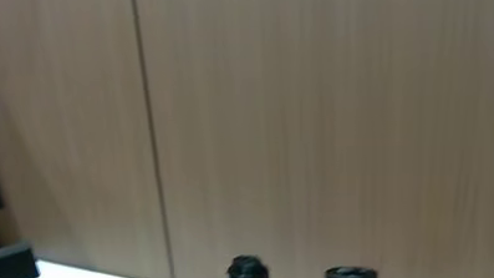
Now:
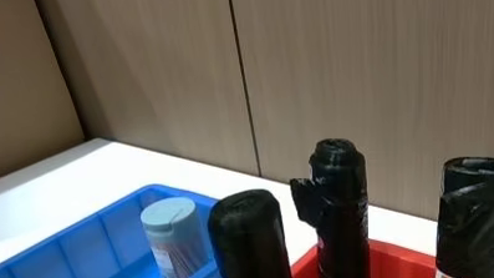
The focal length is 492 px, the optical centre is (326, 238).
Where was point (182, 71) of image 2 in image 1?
[105, 197]
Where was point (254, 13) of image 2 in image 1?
[174, 154]
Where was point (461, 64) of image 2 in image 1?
[337, 198]
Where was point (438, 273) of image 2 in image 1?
out of view
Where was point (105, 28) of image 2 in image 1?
[32, 158]
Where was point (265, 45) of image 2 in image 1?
[183, 179]
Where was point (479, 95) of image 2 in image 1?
[352, 221]
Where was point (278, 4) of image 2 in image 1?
[195, 149]
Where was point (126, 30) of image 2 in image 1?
[53, 161]
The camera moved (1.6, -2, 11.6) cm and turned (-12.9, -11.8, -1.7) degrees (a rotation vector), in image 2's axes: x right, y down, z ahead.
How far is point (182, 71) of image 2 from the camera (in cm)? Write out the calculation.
Same point in image 1: (105, 197)
Lens distortion: small
With the camera's turn undone = (105, 197) rotated by (12.9, 11.8, 1.7) degrees = (214, 83)
Disparity in x = 214 − 182 = 32 px
Pixels from centre = 214 − 326 = -112 px
Depth = (focal length × move right − pixels from centre × move ahead) / disparity = (492 × 1.6 − (-112) × 11.6) / 32 = (787.2 − (-1299.2)) / 32 = 2086.4 / 32 = 65.2 cm
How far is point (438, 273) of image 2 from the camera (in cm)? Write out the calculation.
Same point in image 1: out of view, so can't triangulate
Estimated depth ≈ 31.7 cm
